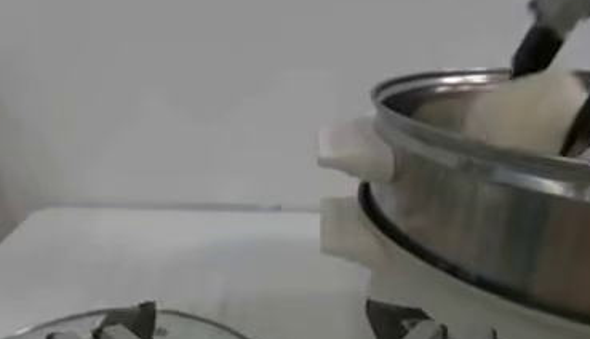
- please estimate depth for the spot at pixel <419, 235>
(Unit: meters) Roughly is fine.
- 0.30 m
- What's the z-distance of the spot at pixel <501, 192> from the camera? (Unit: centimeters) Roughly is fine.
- 25 cm
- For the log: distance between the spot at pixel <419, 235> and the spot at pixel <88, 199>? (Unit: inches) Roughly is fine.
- 21 in
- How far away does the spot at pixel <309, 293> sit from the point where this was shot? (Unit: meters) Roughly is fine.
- 0.53 m
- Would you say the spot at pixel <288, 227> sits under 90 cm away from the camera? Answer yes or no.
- yes
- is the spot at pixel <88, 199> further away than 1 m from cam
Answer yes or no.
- no
